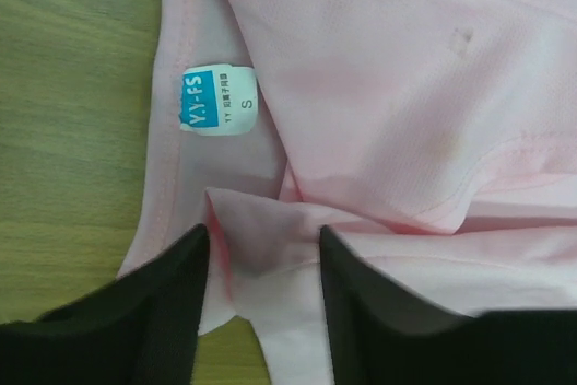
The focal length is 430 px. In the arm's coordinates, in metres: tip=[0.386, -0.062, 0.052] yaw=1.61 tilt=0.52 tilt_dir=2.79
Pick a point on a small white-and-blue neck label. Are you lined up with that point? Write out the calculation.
Small white-and-blue neck label: at (218, 98)
Going straight down, the gripper lands at: (249, 202)
Gap right in the picture ≈ -0.010 m
Gap up in the picture ≈ 0.041 m
Picture right, in the arm's axes = (cos(yaw), sin(yaw)) = (cos(1.61), sin(1.61)) = (-0.039, 0.999)
Picture up, in the arm's axes = (-sin(yaw), cos(yaw)) = (-0.999, -0.039)
Move = gap right × picture right + gap up × picture up = -0.010 × (-0.039, 0.999) + 0.041 × (-0.999, -0.039) = (-0.041, -0.012) m
Goal = tip + move = (0.386, -0.062) + (-0.041, -0.012) = (0.345, -0.074) m
Distance to move = √((-0.041)² + (-0.012)²) = 0.043 m
Lined up (within 0.02 m)? 0.043 ≥ 0.02, so no
